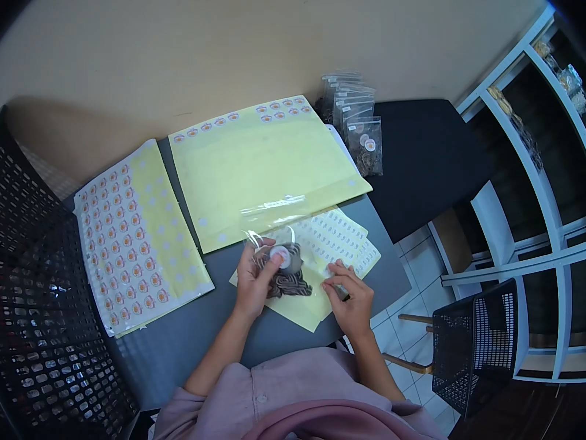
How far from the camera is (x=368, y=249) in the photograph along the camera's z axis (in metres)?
0.40

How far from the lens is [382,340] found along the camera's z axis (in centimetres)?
121.8

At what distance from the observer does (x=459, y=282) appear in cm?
125.1

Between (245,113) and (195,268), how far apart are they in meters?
0.34

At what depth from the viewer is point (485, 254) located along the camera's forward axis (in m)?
1.27

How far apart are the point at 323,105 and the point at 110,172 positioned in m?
0.52

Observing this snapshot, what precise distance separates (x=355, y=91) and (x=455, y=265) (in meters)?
1.45

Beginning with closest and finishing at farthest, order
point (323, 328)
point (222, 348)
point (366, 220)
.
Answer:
1. point (222, 348)
2. point (323, 328)
3. point (366, 220)

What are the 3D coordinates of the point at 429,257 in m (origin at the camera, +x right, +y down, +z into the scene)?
(1.001, 0.262, 1.425)

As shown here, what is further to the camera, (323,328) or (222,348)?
(323,328)

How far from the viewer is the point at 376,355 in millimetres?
301

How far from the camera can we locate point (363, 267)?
15.30 inches

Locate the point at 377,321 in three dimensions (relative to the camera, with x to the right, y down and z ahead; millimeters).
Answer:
(527, 621, 1231)

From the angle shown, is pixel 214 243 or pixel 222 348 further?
pixel 214 243

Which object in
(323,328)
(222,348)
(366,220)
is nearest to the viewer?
(222,348)

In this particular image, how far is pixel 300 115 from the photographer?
47.2 centimetres

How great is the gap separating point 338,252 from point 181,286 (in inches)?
10.78

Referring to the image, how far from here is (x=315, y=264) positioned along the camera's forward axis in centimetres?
37.7

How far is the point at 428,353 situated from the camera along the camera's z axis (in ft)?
3.94

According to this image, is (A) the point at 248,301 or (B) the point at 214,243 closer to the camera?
(A) the point at 248,301

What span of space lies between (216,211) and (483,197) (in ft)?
4.47

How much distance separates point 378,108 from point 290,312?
67.8 centimetres

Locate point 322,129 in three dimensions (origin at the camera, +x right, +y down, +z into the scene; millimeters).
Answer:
(64, -198, 462)
